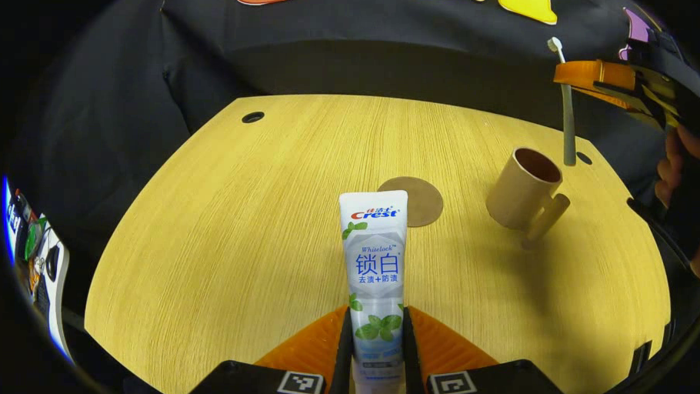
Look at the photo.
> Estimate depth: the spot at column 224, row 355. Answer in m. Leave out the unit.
0.186
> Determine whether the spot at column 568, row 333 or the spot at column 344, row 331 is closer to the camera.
spot at column 344, row 331
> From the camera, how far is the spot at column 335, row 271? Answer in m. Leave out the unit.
0.262
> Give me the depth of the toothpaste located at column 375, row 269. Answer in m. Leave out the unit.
0.119
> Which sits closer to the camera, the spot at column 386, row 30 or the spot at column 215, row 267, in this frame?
spot at column 215, row 267
